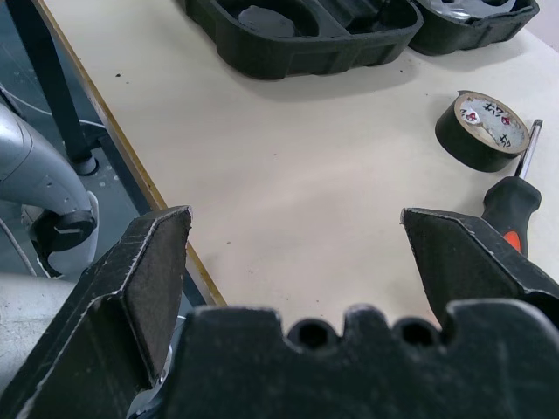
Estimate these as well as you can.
**Question:** What is the depth value of the tape roll at (486, 130) (centimeters)?
**Answer:** 21.1 cm

**Question:** how far away is pixel (472, 133) from the camera in this shot
(in centimeters)
**Answer:** 20.2 cm

**Question:** I'd like the distance from the camera to pixel (272, 200). (in centimeters)
**Answer:** 15.8 cm

**Question:** Looking at this photo, is pixel (231, 193) or pixel (80, 321) farther from where the picture was taken?
**Answer:** pixel (231, 193)

**Question:** what depth is pixel (540, 256) at
(in centimeters)
**Answer:** 18.4 cm

**Question:** If you measured straight from the tape roll at (486, 130) to pixel (92, 31) with a ruler, what would you get (centimeters)?
**Answer:** 23.7 cm

**Question:** In this picture, how far from the camera is pixel (92, 31) (centimeters)?
**Answer:** 18.8 cm

**Question:** Between pixel (231, 193) and pixel (480, 204), what's the distance (centimeters)?
**Answer:** 14.3 cm

